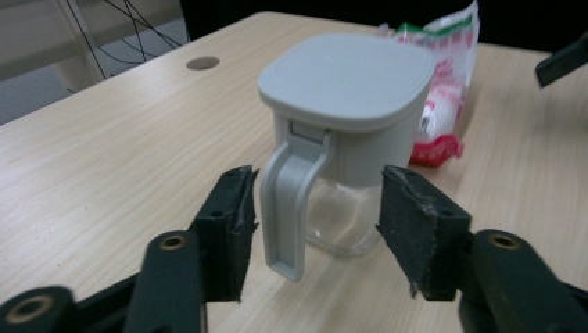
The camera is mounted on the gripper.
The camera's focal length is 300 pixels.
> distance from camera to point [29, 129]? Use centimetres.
About 33 cm.
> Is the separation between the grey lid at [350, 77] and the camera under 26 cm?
Yes.
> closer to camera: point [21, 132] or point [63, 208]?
Point [63, 208].
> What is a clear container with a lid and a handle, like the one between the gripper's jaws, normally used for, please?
It is normally used for holding or storing food or drink.
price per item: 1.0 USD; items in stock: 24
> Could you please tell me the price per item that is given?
The price per item is 1.0 USD.
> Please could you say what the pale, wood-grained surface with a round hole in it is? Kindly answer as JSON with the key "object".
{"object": "table"}
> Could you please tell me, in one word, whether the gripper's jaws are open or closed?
Open
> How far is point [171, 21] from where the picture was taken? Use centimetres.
About 165 cm.
